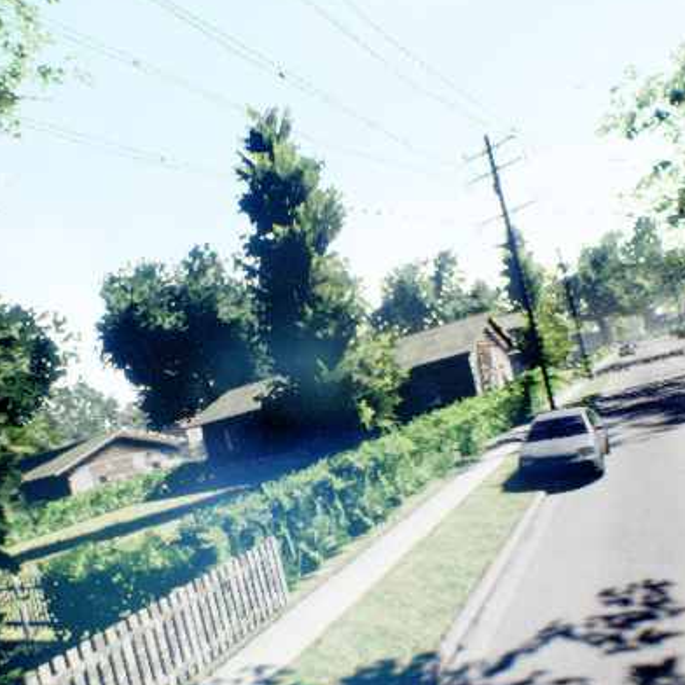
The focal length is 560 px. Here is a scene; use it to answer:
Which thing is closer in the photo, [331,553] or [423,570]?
[423,570]

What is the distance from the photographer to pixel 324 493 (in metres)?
12.6

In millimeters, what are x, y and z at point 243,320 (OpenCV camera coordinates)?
(-9781, -1898, 54215)

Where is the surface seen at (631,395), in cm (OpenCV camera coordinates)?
(1558, 320, 3278)

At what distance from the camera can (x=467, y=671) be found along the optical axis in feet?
20.6

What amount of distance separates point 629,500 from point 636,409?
52.0 feet

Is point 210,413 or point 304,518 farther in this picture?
point 210,413

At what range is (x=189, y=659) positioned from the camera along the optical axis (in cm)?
738

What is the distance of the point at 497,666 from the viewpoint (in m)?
6.29

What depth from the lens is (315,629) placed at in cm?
811

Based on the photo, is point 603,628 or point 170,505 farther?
point 170,505

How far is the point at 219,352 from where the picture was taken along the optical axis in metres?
54.6

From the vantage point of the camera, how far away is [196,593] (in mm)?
7926

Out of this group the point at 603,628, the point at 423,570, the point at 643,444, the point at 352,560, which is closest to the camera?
the point at 603,628

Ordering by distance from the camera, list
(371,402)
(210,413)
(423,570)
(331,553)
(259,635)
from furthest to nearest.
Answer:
1. (210,413)
2. (371,402)
3. (331,553)
4. (423,570)
5. (259,635)

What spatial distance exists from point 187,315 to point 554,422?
4371 cm

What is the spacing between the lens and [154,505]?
110ft

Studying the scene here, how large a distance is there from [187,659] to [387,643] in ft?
9.51

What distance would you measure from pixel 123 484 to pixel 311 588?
104 ft

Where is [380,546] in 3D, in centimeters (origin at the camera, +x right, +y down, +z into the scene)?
(81, 459, 1220)

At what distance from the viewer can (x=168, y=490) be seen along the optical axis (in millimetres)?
40681

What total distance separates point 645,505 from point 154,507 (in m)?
28.2

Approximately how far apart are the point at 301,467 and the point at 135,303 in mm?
26311
